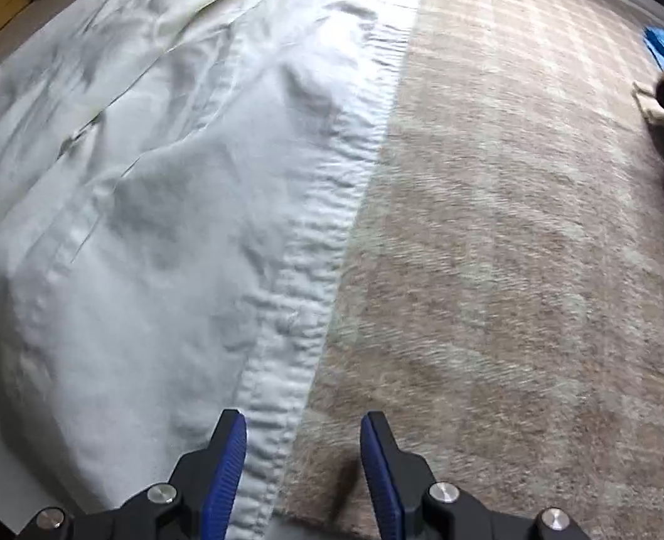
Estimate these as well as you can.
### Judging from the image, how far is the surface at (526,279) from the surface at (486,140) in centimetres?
9.1 centimeters

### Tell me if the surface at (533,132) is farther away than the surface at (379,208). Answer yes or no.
yes

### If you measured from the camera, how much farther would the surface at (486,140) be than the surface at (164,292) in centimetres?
5.8 centimeters

